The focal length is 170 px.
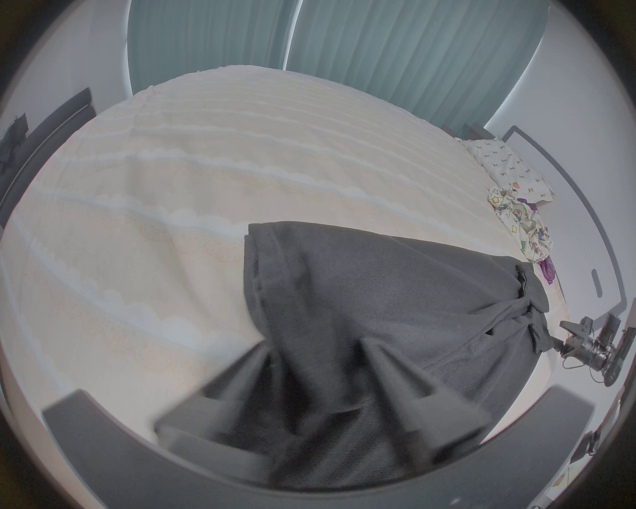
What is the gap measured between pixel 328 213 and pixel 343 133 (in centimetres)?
20.8

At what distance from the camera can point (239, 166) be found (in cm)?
15.1

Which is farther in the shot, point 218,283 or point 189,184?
point 189,184

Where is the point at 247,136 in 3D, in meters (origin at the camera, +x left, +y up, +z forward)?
(0.088, 0.150, 0.183)

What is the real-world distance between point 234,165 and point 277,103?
249mm

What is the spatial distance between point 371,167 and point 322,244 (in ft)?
0.504

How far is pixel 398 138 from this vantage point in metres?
0.344

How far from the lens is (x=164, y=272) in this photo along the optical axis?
0.087 meters

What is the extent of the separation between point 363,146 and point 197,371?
0.328 m

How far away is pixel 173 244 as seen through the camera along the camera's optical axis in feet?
0.319

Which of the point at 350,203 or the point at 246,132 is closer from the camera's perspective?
the point at 350,203

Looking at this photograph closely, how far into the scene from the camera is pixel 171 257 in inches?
3.64

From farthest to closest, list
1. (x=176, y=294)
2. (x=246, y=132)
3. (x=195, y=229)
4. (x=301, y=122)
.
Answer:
(x=301, y=122), (x=246, y=132), (x=195, y=229), (x=176, y=294)

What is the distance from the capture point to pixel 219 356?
0.075 m

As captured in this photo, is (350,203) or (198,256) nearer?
(198,256)

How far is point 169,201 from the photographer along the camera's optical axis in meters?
0.112

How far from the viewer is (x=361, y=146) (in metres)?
0.247

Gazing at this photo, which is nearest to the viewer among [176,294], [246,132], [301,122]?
[176,294]

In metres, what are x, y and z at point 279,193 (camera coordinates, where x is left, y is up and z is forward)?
(0.034, 0.055, 0.145)

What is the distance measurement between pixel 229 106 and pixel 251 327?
14.20 inches

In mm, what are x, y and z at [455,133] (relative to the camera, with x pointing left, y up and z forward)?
(-1216, 1068, 1054)

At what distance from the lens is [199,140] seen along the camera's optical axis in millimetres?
160

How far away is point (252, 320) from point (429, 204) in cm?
25.8
